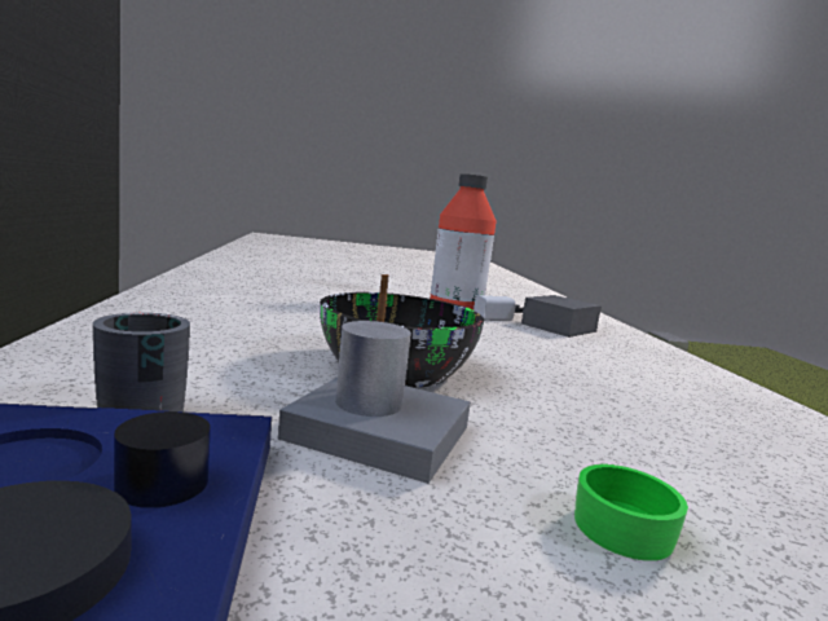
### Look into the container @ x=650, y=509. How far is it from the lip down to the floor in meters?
0.014 m

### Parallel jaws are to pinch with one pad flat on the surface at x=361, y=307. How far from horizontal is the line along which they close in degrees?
11 deg

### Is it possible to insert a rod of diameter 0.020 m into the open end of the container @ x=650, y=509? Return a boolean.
true

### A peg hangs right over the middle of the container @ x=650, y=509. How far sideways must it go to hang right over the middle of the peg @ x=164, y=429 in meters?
0.165 m

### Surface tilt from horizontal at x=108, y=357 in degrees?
89 deg

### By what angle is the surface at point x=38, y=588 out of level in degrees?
1 deg

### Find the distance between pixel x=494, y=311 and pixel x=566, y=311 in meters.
0.072 m

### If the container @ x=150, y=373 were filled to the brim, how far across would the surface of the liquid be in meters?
0.031 m

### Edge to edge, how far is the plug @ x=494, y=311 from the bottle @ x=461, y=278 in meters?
0.005 m

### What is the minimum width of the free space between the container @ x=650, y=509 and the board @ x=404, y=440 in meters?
0.057 m

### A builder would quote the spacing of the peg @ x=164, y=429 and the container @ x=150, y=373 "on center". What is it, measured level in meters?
0.088 m

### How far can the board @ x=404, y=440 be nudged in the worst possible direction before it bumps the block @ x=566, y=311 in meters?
0.274 m

